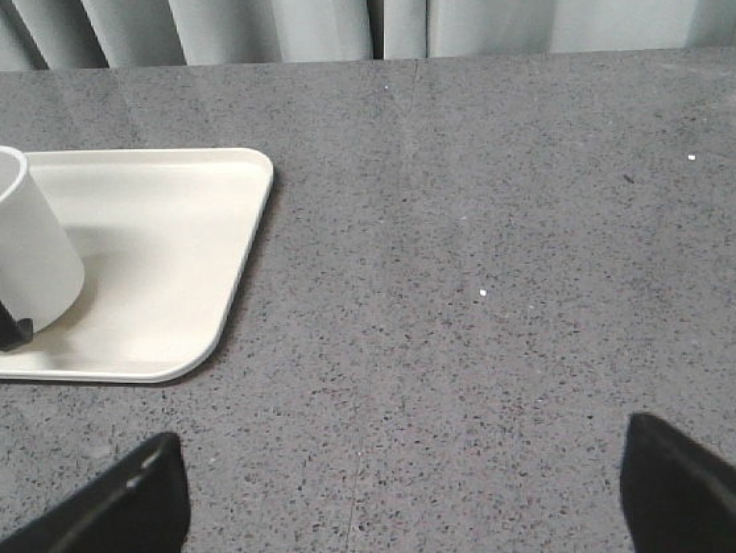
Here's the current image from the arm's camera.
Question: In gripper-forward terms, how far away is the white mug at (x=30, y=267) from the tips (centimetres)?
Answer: 27.0 centimetres

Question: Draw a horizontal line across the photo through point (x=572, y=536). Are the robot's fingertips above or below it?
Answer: above

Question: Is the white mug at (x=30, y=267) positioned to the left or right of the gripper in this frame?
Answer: left

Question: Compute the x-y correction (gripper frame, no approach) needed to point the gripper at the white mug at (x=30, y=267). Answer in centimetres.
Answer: left by 22.3 centimetres and down by 5.0 centimetres

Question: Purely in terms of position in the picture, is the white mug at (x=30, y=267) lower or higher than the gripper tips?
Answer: higher

